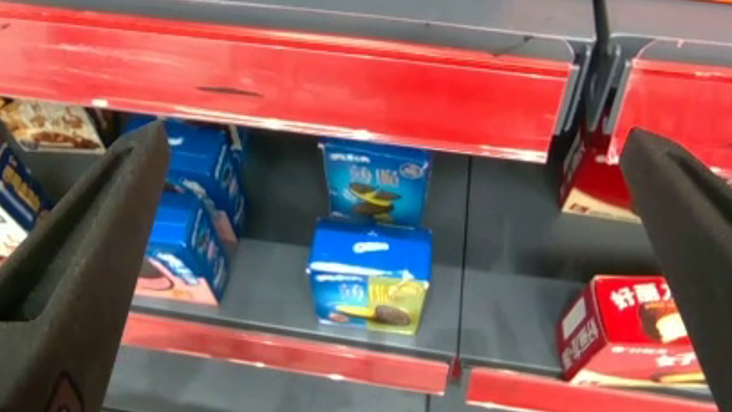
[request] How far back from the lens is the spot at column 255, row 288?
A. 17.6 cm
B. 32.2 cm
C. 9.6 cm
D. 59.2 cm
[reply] D
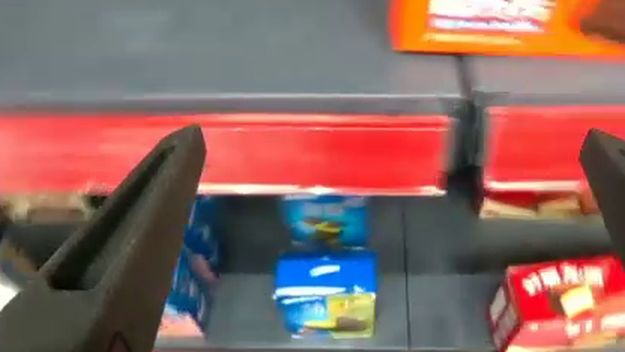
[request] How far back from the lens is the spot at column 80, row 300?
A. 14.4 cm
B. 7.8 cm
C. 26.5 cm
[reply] B
